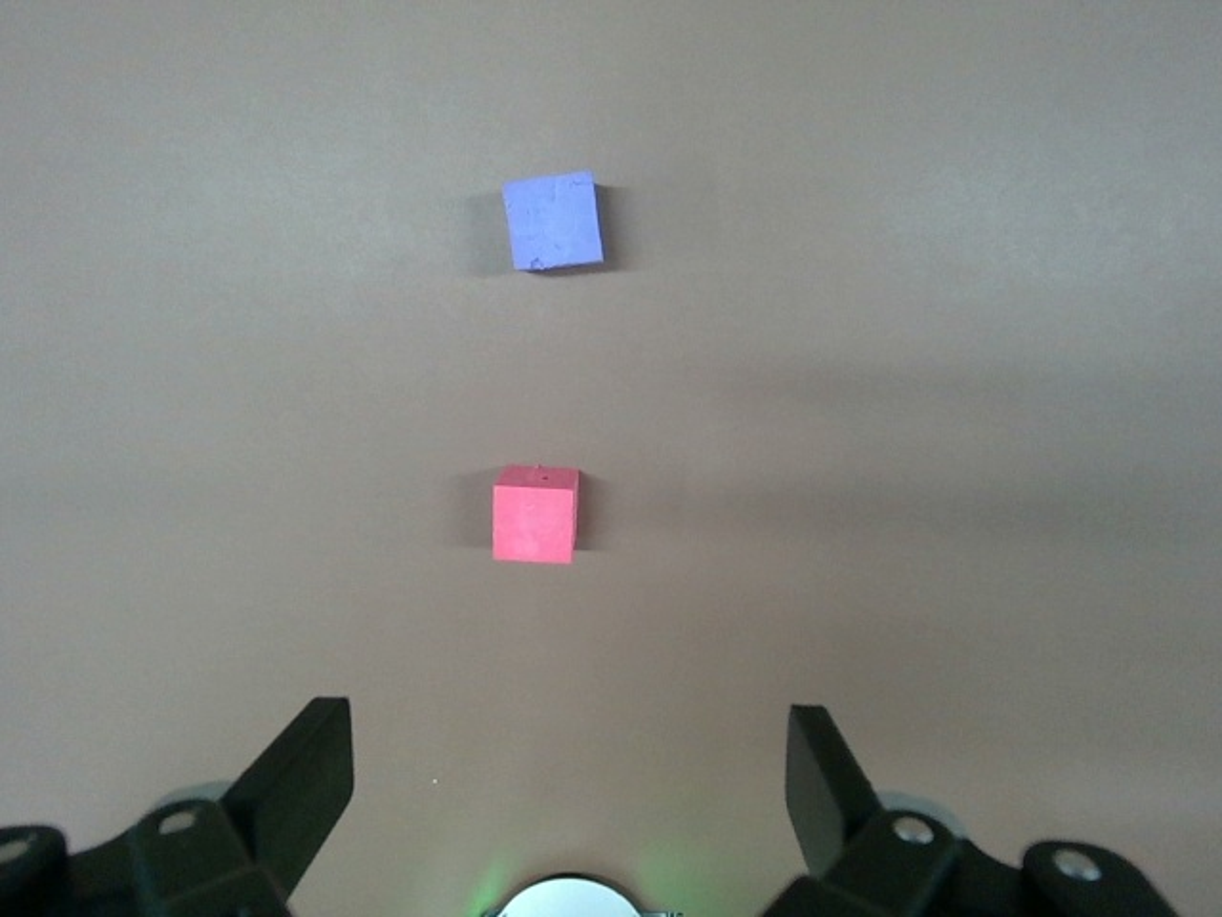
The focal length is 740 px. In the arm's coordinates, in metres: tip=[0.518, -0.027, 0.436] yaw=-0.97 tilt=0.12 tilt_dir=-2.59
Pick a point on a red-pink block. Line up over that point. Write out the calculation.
Red-pink block: at (531, 495)
Going straight down, the gripper lands at: (607, 433)
Error right in the image ~ -0.056 m
Error up in the image ~ -0.037 m
Image right, in the arm's axes = (cos(yaw), sin(yaw)) = (cos(-0.97), sin(-0.97)) = (0.565, -0.825)
Image up, in the arm's axes = (-sin(yaw), cos(yaw)) = (0.825, 0.565)
Move = error right * image right + error up * image up = -0.056 * (0.565, -0.825) + (-0.037) * (0.825, 0.565) = (-0.062, 0.025) m
Goal = tip + move = (0.518, -0.027) + (-0.062, 0.025) = (0.456, -0.002) m
Length of the move = sqrt((-0.062)**2 + 0.025**2) = 0.067 m
Lined up before the move (within 0.02 m)? 0.067 >= 0.02, so no
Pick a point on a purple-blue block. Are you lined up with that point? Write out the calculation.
Purple-blue block: at (548, 209)
Going straight down, the gripper lands at: (607, 433)
Error right in the image ~ -0.034 m
Error up in the image ~ 0.165 m
Image right, in the arm's axes = (cos(yaw), sin(yaw)) = (cos(-0.97), sin(-0.97)) = (0.565, -0.825)
Image up, in the arm's axes = (-sin(yaw), cos(yaw)) = (0.825, 0.565)
Move = error right * image right + error up * image up = -0.034 * (0.565, -0.825) + 0.165 * (0.825, 0.565) = (0.117, 0.121) m
Goal = tip + move = (0.518, -0.027) + (0.117, 0.121) = (0.635, 0.094) m
Length of the move = sqrt(0.117**2 + 0.121**2) = 0.168 m
Lined up (within 0.02 m)? 0.168 >= 0.02, so no
